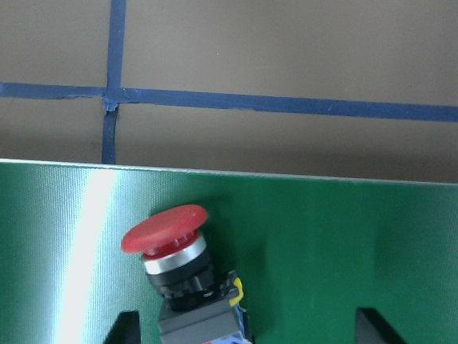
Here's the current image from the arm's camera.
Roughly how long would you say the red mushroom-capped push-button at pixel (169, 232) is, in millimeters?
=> about 40 millimeters
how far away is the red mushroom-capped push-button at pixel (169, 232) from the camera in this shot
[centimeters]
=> about 15.9 centimeters
